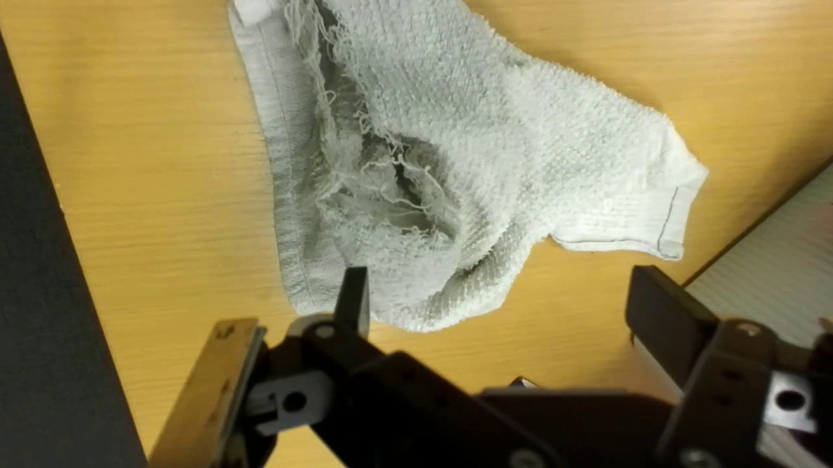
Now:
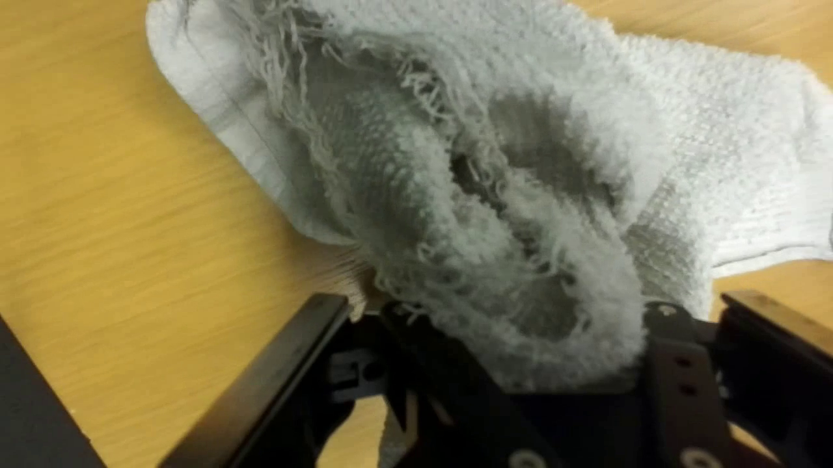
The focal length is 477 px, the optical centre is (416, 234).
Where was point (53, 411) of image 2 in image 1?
[41, 181]
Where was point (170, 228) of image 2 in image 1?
[190, 62]
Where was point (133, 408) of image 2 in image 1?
[110, 201]
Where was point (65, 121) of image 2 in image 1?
out of view
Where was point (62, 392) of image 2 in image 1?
[53, 169]
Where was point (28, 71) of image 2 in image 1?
out of view
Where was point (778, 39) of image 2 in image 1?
[681, 81]
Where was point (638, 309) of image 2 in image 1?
moved
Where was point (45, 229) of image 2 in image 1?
[81, 25]
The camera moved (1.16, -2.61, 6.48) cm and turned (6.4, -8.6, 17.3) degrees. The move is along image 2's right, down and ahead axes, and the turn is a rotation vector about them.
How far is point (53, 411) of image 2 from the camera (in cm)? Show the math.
Same point in image 1: (41, 181)
Lens distortion: small
Corrected for the turn = (41, 181) rotated by (-6.4, 8.6, -17.3) degrees = (151, 330)
Disparity in x = 151 − 53 = 98 px
Pixels from centre = 151 − 416 = -265 px
Depth = (focal length × move right − pixels from centre × move ahead) ÷ disparity = (477 × 1.16 − (-265) × 6.48) ÷ 98 = (553.32 − (-1717.2)) ÷ 98 = 2270.52 ÷ 98 = 23.2 cm
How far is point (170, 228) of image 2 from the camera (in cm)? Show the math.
Same point in image 1: (190, 62)
Lens distortion: small
Corrected for the turn = (190, 62) rotated by (-6.4, 8.6, -17.3) degrees = (247, 185)
Disparity in x = 247 − 170 = 77 px
Pixels from centre = 247 − 416 = -169 px
Depth = (focal length × move right − pixels from centre × move ahead) ÷ disparity = (477 × 1.16 − (-169) × 6.48) ÷ 77 = (553.32 − (-1095.12)) ÷ 77 = 1648.44 ÷ 77 = 21.4 cm
